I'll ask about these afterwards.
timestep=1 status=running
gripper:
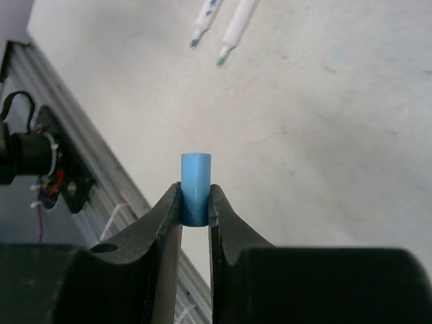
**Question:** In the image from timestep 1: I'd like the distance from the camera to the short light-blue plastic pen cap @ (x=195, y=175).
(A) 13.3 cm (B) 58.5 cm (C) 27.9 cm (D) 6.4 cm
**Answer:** (A) 13.3 cm

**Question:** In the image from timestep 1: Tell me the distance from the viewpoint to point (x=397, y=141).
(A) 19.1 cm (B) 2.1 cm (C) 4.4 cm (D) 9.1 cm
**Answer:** (A) 19.1 cm

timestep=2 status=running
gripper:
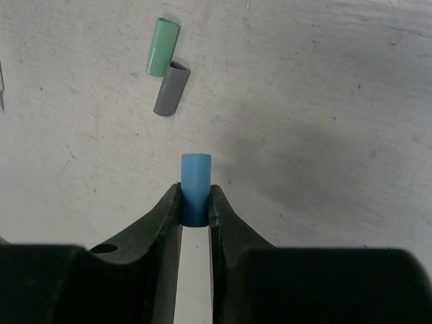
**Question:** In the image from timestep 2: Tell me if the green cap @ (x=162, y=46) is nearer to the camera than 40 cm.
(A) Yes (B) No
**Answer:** (A) Yes

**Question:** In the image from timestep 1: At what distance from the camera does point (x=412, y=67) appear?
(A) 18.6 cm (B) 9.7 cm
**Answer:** (A) 18.6 cm

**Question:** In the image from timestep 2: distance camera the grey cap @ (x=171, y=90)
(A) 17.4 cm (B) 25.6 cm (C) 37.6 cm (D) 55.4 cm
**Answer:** (A) 17.4 cm

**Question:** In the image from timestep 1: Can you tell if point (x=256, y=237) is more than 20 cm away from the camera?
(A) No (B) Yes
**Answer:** (A) No

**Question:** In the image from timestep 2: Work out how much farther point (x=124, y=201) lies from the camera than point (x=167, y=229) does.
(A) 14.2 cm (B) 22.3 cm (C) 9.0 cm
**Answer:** (A) 14.2 cm

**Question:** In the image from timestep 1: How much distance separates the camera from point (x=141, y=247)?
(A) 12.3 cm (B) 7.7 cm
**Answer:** (B) 7.7 cm

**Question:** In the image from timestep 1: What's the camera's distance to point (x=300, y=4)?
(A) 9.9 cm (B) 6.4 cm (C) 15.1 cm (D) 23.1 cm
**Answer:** (D) 23.1 cm

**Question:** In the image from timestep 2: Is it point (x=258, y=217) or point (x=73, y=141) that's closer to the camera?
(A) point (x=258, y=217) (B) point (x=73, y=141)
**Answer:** (A) point (x=258, y=217)

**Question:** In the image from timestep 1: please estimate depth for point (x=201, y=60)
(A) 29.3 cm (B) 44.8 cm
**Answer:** (A) 29.3 cm

